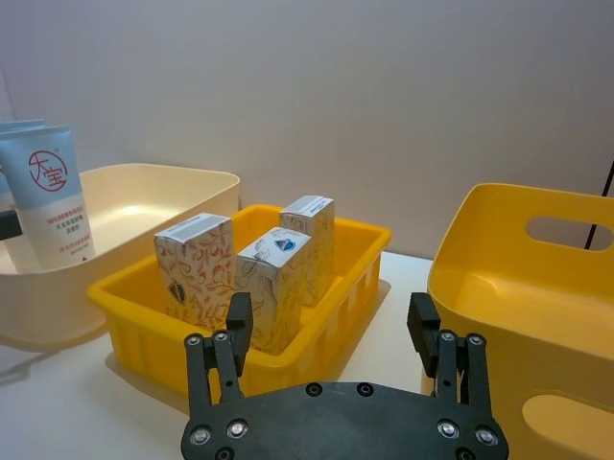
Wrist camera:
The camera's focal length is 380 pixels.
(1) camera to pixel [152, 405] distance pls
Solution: 0.276 metres
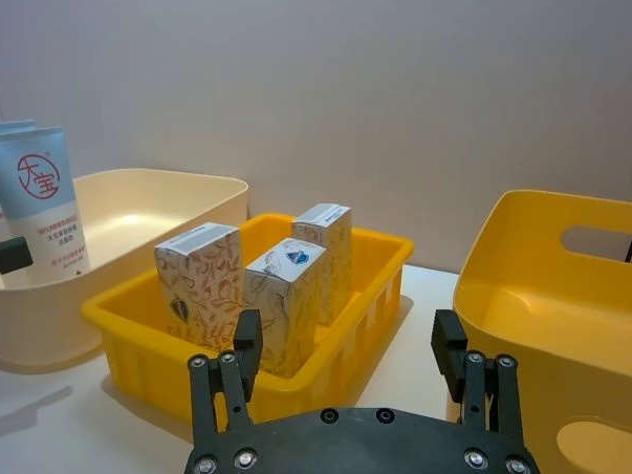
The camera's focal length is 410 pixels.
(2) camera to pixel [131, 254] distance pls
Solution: 0.357 metres
